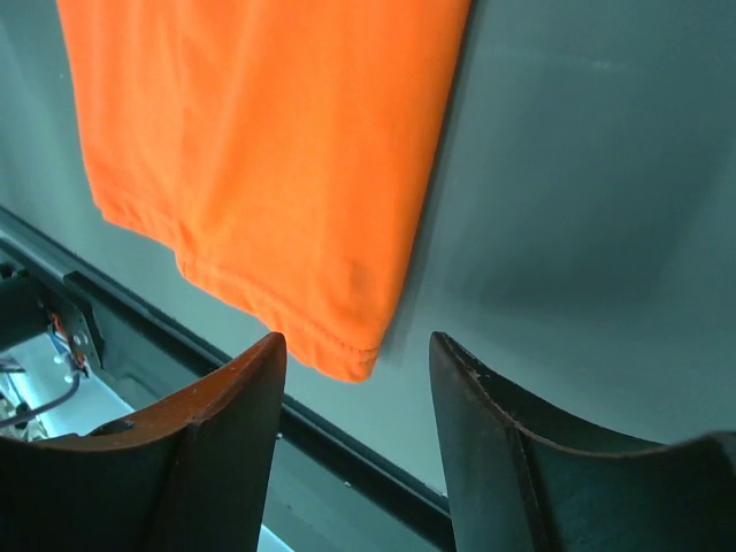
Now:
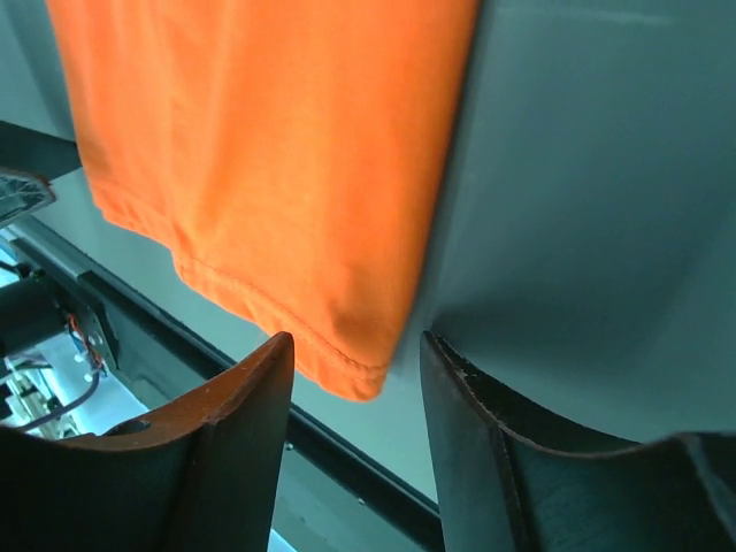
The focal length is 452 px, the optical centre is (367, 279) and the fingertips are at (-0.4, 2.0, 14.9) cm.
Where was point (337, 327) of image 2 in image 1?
[334, 315]
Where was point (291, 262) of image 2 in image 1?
[291, 259]
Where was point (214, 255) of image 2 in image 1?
[216, 253]
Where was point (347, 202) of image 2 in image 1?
[347, 205]
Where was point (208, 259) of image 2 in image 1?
[211, 256]
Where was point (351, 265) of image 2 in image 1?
[348, 260]
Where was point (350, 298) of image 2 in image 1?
[346, 289]
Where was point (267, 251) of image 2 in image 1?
[269, 248]
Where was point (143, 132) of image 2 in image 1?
[150, 140]
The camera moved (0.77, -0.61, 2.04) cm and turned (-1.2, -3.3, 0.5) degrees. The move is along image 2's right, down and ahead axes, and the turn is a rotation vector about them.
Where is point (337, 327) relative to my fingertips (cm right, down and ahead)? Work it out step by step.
In image 1: (334, 315)
Lens distortion: small
With the camera's turn undone = (334, 315) rotated by (1.2, 3.3, -0.5) degrees = (360, 306)
Shift in x = 360 − 337 = 23 px
Pixels from centre = 360 − 367 = -7 px
Depth = (focal length × move right − pixels from centre × move ahead) / shift = (452 × 0.77 − (-7) × 2.04) / 23 = (348.04 − (-14.28)) / 23 = 362.32 / 23 = 15.8 cm
Right of the camera = (x − centre x) × depth / focal length = (337 − 367) × 15.8 / 452 = -1.0 cm
Down from the camera = (y − centre y) × depth / focal length = (327 − 279) × 15.8 / 452 = 1.7 cm
From the fingertips = (right, down, depth) − fingertips = (-1.0, 1.7, 15.8) − (-0.4, 2.0, 14.9) = (-0.6, -0.3, 0.9) cm
Would the fingertips close on that exact spot? maybe
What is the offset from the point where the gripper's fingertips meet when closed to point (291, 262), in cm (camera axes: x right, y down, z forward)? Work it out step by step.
In image 1: (291, 259)
Lens distortion: small
With the camera's turn undone = (291, 259) rotated by (1.2, 3.3, -0.5) degrees = (317, 250)
Shift in x = 317 − 291 = 26 px
Pixels from centre = 317 − 367 = -50 px
Depth = (focal length × move right − pixels from centre × move ahead) / shift = (452 × 0.77 − (-50) × 2.04) / 26 = (348.04 − (-102)) / 26 = 450.04 / 26 = 17.3 cm
Right of the camera = (x − centre x) × depth / focal length = (291 − 367) × 17.3 / 452 = -2.9 cm
Down from the camera = (y − centre y) × depth / focal length = (262 − 279) × 17.3 / 452 = -0.7 cm
From the fingertips = (right, down, depth) − fingertips = (-2.9, -0.7, 17.3) − (-0.4, 2.0, 14.9) = (-2.5, -2.7, 2.4) cm
Would the fingertips close on that exact spot? no
